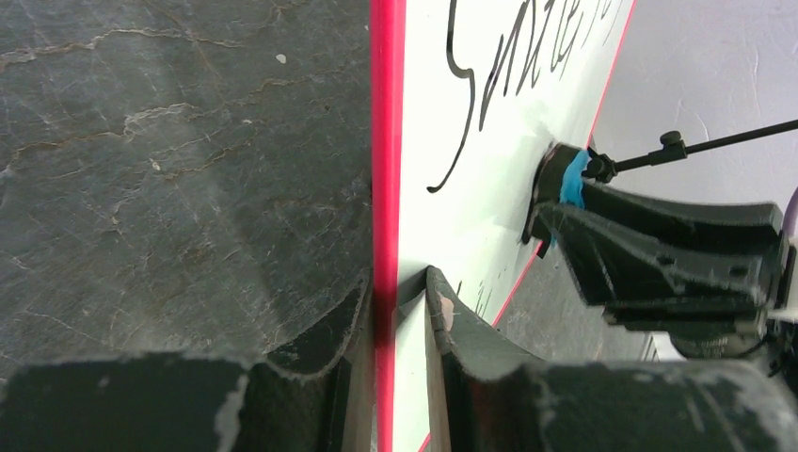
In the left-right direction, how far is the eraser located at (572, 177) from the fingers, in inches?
4 inches right.
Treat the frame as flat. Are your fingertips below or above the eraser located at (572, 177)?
In the frame, the fingertips are below the eraser located at (572, 177).
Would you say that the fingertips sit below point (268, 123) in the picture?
Yes.
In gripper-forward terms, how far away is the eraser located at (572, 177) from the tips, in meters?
0.10 meters from the fingertips.
